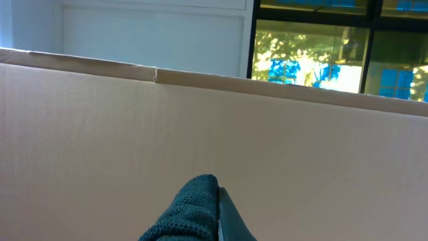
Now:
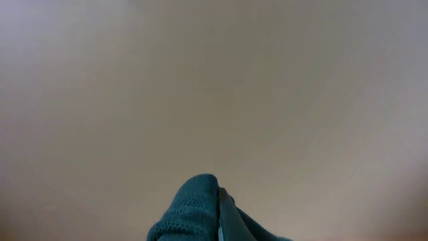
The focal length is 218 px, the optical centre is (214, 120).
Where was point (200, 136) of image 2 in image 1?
hidden
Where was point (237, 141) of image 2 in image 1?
hidden
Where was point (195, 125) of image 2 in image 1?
hidden
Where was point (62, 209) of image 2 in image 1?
out of view
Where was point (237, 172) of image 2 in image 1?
out of view
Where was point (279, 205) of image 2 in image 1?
out of view
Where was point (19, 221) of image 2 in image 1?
out of view
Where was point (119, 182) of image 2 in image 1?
out of view
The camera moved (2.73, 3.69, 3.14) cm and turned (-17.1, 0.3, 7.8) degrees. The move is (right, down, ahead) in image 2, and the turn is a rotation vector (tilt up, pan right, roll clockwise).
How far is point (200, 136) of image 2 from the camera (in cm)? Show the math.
Match in image 1: hidden, so can't triangulate
Estimated depth ≈ 49.1 cm
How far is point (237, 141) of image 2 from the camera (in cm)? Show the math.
Match in image 1: hidden, so can't triangulate
Estimated depth ≈ 49.9 cm
